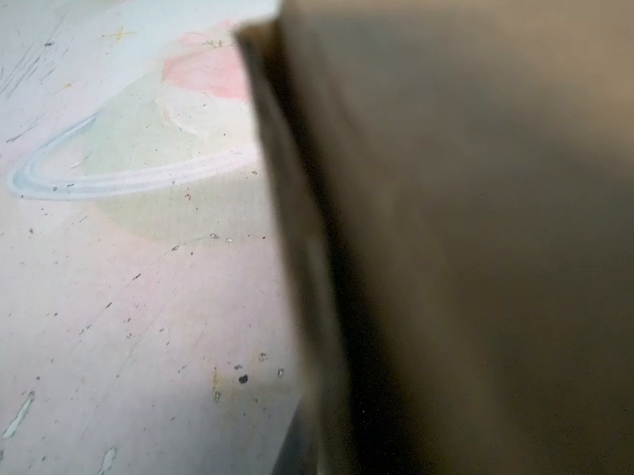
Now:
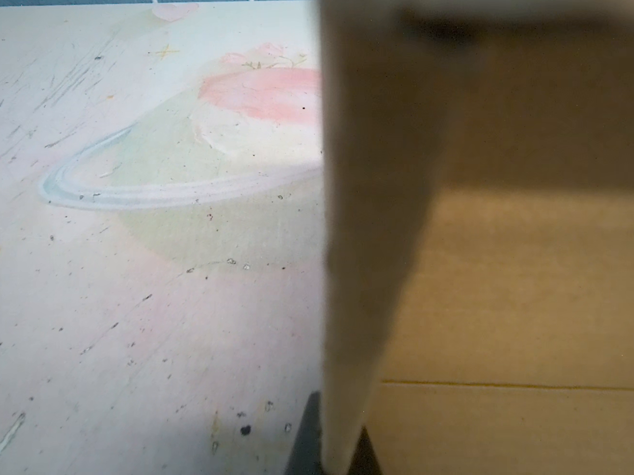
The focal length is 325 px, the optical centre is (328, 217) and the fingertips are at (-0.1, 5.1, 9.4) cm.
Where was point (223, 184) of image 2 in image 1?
[197, 165]
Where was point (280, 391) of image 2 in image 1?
[271, 343]
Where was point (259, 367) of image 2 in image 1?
[250, 326]
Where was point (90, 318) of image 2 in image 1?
[83, 301]
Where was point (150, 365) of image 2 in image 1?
[148, 336]
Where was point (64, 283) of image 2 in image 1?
[52, 272]
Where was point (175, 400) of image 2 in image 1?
[176, 363]
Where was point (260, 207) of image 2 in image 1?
[236, 184]
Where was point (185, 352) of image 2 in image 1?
[180, 321]
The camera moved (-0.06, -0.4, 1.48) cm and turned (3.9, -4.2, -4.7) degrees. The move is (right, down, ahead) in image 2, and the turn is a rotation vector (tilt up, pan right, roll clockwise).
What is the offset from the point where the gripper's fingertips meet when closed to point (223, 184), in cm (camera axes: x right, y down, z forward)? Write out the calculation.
Same point in image 1: (197, 165)
Lens distortion: small
Corrected for the turn = (197, 165) rotated by (-3.9, 4.2, 4.7) degrees = (229, 179)
Parallax in x = 229 − 223 = 6 px, too small to triangulate
Depth ≈ 20.9 cm
Right of the camera = (x − centre x) × depth ÷ focal length = (223 − 328) × 20.9 ÷ 325 = -6.8 cm
Down from the camera = (y − centre y) × depth ÷ focal length = (184 − 217) × 20.9 ÷ 325 = -2.1 cm
From the fingertips = (right, down, depth) − fingertips = (-6.8, -2.1, 20.9) − (-0.1, 5.1, 9.4) = (-6.7, -7.2, 11.5) cm
Between the fingers? no
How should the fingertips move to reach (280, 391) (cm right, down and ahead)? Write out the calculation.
Same point in image 1: (271, 343)
Lens distortion: small, but non-square pixels can throw off triangulation
Depth ≈ 13.6 cm
Right of the camera ≈ -2.0 cm
Down from the camera ≈ 6.8 cm
From the fingertips = (right, down, depth) − fingertips = (-2.0, 6.8, 13.6) − (-0.1, 5.1, 9.4) = (-1.9, 1.7, 4.2) cm
Between the fingers? no
